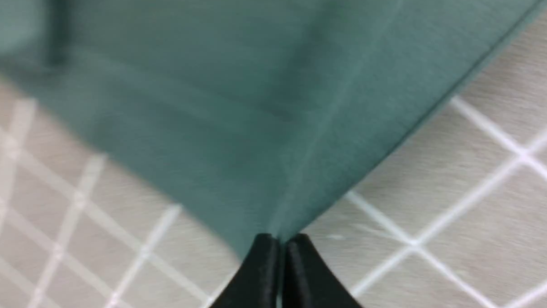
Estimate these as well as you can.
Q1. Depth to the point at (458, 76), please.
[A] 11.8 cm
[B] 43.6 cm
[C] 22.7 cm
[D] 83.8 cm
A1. [A]

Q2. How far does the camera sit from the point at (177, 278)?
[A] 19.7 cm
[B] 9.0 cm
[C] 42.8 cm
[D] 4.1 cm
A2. [A]

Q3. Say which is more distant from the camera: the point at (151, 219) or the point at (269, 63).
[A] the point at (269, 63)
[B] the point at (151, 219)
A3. [B]

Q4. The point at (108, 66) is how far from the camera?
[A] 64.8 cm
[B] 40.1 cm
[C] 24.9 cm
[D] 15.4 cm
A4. [D]

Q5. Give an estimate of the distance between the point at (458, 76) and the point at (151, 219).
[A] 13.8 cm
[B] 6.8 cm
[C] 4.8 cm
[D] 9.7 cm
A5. [A]

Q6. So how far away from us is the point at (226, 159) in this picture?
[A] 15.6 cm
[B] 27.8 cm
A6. [A]

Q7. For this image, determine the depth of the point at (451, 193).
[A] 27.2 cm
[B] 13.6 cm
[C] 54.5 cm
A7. [B]

